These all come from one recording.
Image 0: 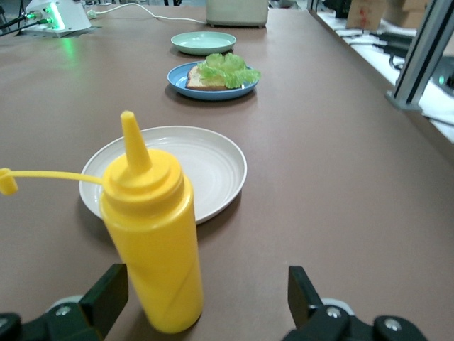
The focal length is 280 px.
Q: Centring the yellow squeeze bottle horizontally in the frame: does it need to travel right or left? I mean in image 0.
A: Right.
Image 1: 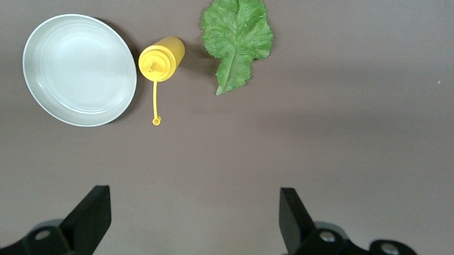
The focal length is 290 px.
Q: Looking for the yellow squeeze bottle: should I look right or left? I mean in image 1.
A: Left.
